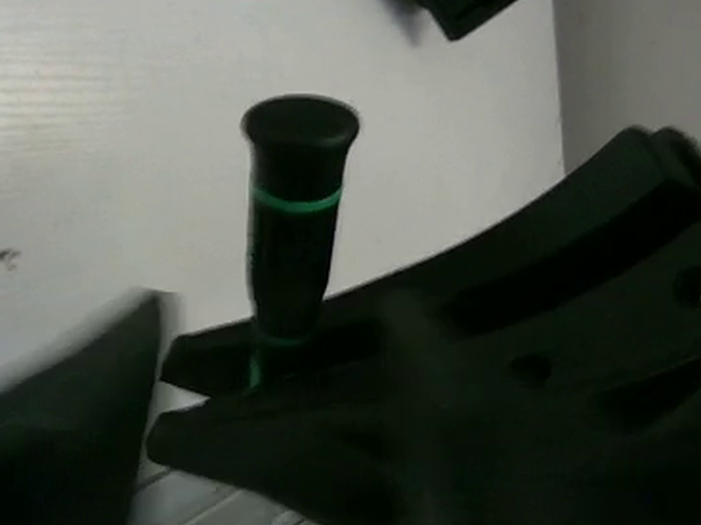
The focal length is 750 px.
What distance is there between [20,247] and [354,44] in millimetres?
241

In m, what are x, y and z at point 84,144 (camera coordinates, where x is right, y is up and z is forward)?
(-0.111, 0.049, 0.303)

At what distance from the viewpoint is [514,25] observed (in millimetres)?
607

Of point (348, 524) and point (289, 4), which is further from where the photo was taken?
point (289, 4)

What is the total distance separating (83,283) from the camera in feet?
1.01

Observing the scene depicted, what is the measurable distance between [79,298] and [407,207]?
24.8 cm

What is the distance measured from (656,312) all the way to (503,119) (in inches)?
19.02

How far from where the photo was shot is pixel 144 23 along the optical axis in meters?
0.32

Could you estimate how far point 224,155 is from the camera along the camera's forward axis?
36.5 centimetres

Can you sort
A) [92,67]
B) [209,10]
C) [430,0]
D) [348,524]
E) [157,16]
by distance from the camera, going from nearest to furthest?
[348,524]
[92,67]
[157,16]
[209,10]
[430,0]

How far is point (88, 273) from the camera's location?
1.011 ft

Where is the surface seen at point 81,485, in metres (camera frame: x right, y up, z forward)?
(-0.032, -0.026, 0.088)

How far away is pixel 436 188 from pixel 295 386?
383 millimetres

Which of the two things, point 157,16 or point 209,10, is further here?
point 209,10

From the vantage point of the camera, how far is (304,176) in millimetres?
118

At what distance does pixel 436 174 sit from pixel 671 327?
1.299ft

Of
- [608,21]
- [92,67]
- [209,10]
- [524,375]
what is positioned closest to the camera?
[524,375]

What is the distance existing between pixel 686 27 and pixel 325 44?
0.41 m

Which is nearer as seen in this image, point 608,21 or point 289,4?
point 289,4

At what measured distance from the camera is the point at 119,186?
318mm

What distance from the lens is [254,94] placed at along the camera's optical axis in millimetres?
379

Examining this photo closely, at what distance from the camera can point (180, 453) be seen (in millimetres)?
160

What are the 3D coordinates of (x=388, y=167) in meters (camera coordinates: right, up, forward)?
(0.024, 0.061, 0.476)
